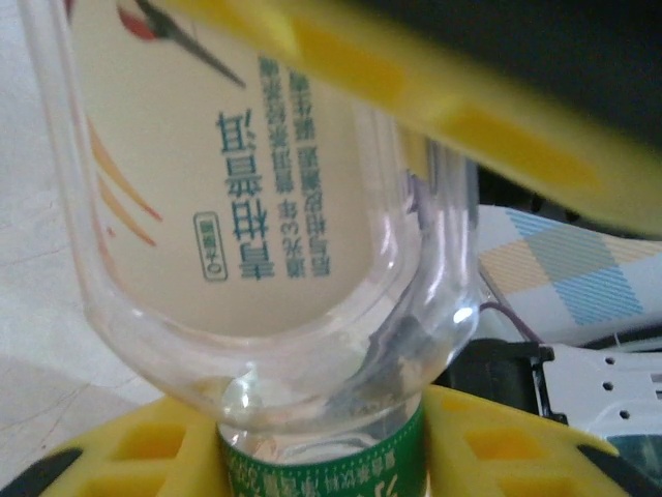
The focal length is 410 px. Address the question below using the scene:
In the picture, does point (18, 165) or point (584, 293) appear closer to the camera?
point (18, 165)

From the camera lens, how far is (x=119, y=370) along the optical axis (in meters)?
0.246

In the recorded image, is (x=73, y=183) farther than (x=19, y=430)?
Yes

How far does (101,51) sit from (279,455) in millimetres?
64

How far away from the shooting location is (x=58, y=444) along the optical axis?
21.5 cm

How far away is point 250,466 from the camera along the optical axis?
63mm

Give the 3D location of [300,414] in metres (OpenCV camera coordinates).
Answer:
(-0.004, 0.025, 0.061)

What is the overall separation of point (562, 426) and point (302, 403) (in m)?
0.045

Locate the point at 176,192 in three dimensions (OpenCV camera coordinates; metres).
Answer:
(-0.021, -0.008, 0.058)

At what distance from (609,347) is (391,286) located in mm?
676

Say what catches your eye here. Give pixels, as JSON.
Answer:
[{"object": "clear plastic bottle", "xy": [310, 208]}]

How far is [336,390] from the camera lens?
2.41 inches

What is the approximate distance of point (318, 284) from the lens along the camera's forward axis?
2.31 inches

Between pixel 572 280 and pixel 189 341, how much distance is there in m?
0.641

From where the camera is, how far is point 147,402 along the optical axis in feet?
0.821

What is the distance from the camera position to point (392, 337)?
0.062m

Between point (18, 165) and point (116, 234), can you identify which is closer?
point (116, 234)

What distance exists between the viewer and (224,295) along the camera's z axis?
6.0 centimetres
